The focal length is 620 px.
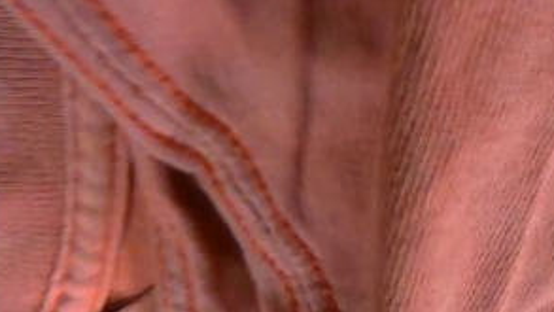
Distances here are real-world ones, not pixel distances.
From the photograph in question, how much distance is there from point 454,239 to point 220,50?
0.155ft

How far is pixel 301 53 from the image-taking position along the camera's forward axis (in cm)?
9.7

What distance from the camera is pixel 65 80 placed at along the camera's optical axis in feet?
0.34

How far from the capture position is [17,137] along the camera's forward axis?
0.11 meters

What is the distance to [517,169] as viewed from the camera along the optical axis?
9.7 cm

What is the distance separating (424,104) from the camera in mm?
90

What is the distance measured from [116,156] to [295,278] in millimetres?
36

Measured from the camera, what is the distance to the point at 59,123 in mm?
108

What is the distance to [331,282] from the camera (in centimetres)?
10.7

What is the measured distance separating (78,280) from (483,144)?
76mm

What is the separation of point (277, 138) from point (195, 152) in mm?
13

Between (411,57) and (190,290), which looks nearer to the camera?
(411,57)

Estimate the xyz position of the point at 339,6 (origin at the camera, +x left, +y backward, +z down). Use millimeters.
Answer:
(-10, -93, -22)

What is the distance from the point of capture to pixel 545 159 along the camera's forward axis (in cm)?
9.8

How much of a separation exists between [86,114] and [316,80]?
38mm

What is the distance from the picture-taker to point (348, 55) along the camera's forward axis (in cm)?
9.5

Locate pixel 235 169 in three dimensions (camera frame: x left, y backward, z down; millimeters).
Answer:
(6, -104, 2)

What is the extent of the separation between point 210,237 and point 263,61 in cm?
3.3

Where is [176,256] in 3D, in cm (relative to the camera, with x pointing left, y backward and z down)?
(1.7, -11.2, 1.8)
